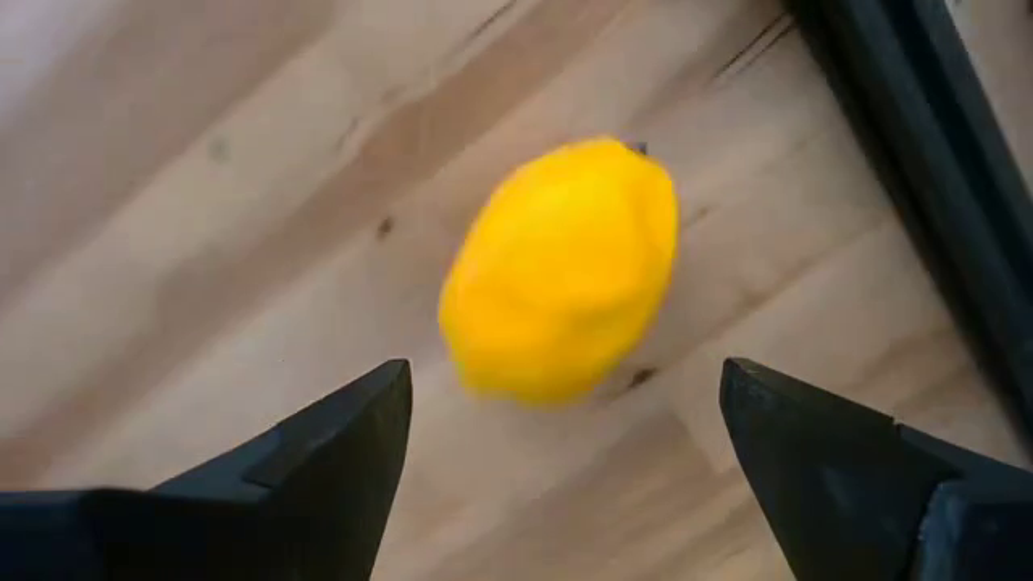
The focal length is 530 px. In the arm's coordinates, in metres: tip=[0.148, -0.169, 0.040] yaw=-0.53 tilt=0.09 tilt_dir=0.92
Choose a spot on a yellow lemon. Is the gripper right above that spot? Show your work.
Yellow lemon: at (560, 268)
Spot straight below the gripper: (571, 360)
Error right in the image ≈ -0.003 m
Error up in the image ≈ 0.021 m
Image right, in the arm's axes = (cos(yaw), sin(yaw)) = (cos(-0.53), sin(-0.53)) = (0.863, -0.506)
Image up, in the arm's axes = (-sin(yaw), cos(yaw)) = (0.506, 0.863)
Move = error right · image right + error up · image up = -0.003 · (0.863, -0.506) + 0.021 · (0.506, 0.863) = (0.008, 0.020) m
Goal = tip + move = (0.148, -0.169) + (0.008, 0.020) = (0.156, -0.149) m
Distance to move = √(0.008² + 0.020²) = 0.022 m
Lined up (within 0.02 m)? 0.022 ≥ 0.02, so no
